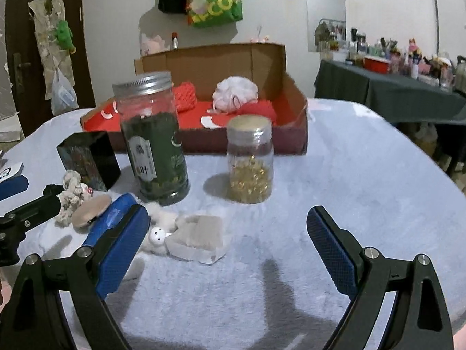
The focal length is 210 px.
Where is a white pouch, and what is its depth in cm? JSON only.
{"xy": [234, 91], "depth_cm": 40.6}
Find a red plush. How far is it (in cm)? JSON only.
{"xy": [263, 107], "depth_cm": 34.9}
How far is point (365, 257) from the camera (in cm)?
6.0
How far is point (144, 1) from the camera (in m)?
1.184
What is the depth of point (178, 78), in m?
0.500
